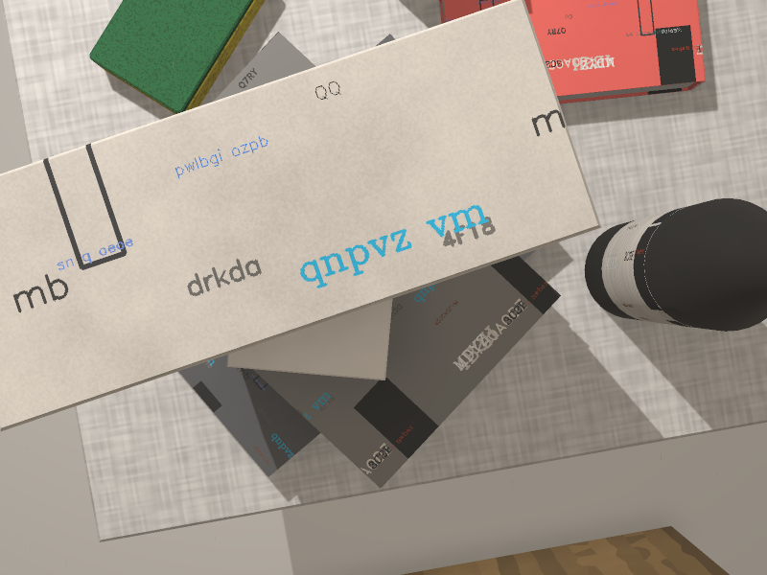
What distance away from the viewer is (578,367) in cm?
50.2

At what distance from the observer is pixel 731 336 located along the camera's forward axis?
0.502 metres

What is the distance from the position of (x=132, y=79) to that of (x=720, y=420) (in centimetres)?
41.2

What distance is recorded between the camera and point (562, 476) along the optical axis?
3.634ft

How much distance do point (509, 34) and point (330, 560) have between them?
1.015m

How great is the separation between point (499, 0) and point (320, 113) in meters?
0.320

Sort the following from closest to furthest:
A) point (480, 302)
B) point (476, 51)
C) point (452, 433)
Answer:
1. point (476, 51)
2. point (480, 302)
3. point (452, 433)

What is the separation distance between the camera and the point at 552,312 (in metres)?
0.502

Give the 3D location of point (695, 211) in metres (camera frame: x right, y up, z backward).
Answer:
(0.139, 0.034, -0.360)

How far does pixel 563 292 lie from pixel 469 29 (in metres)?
0.326

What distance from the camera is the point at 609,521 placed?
3.635ft

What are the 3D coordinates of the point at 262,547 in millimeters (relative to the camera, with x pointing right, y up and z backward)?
(-166, -356, -1108)

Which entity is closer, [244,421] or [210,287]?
[210,287]

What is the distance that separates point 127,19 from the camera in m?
0.476

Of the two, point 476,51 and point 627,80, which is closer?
point 476,51

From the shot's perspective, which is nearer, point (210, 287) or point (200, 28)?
point (210, 287)

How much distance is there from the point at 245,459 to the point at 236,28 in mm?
262

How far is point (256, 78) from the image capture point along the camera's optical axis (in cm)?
45.7

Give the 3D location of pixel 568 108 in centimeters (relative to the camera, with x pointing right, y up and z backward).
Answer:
(11.4, 11.1, -50.2)

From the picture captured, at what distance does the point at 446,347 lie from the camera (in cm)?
45.8

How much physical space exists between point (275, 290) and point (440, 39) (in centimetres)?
7.3

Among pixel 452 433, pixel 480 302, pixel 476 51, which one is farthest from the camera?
pixel 452 433

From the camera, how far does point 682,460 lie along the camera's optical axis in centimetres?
110.8
